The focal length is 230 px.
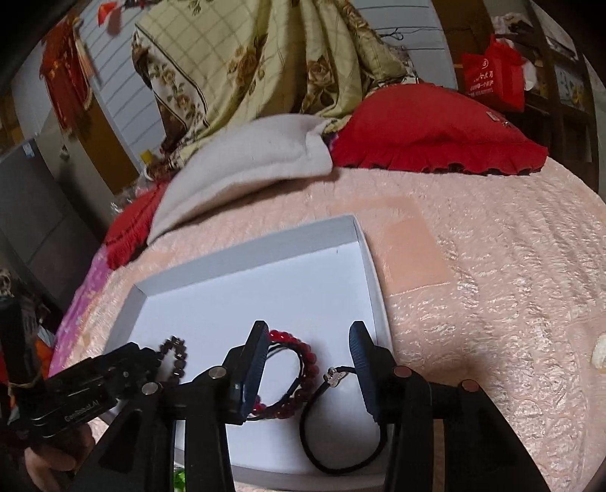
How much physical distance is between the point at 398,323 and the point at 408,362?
3.1cm

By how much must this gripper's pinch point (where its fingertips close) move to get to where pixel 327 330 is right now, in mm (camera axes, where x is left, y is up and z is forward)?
(-16, -10, 42)

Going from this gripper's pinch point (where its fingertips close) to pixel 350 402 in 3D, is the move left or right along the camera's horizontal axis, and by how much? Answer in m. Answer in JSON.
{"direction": "right", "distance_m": 0.028}

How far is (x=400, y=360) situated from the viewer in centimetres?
13.5

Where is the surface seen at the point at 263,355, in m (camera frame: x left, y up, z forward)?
(0.019, -0.040, 0.102)

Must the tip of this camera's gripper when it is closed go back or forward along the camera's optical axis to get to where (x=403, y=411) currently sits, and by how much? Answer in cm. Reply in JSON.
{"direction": "back", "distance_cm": 7.2}

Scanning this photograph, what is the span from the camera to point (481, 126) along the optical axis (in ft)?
0.69

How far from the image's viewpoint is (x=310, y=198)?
312 millimetres

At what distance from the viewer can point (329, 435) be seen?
0.386ft

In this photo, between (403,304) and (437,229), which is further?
(437,229)

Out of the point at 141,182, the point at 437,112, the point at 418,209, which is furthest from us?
the point at 141,182

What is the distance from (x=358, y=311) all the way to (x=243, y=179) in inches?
10.54

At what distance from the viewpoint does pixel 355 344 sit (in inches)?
4.12

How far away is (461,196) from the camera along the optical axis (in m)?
0.21

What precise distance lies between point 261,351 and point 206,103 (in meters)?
1.05

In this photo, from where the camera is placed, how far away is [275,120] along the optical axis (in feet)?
1.30

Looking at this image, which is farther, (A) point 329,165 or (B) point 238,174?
(B) point 238,174

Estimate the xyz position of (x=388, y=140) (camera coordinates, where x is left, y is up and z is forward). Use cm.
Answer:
(-12.7, 19.6, 30.2)

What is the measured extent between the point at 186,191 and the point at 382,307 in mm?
403

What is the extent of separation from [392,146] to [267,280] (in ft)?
0.88

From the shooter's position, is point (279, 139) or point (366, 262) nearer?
point (366, 262)

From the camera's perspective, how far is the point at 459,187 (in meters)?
0.23

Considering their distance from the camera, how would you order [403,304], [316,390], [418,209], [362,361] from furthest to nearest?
1. [418,209]
2. [403,304]
3. [316,390]
4. [362,361]

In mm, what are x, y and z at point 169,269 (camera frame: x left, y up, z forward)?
(180, 0, 272)

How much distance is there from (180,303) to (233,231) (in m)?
0.13

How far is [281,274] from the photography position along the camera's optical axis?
0.23m

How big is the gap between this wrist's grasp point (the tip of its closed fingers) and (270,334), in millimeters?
56
